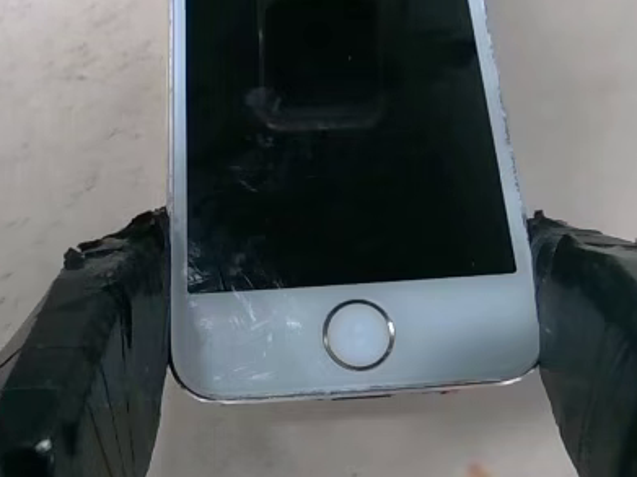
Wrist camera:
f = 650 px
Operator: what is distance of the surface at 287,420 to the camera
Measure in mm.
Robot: approx. 113 mm
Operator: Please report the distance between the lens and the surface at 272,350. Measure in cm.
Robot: approx. 9.3 cm
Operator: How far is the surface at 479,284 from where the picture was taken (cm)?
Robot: approx. 9.6 cm
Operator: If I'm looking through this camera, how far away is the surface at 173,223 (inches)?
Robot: approx. 3.8 in
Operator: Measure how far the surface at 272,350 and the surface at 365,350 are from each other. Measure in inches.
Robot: approx. 0.5 in
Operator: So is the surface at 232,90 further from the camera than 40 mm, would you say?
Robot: yes
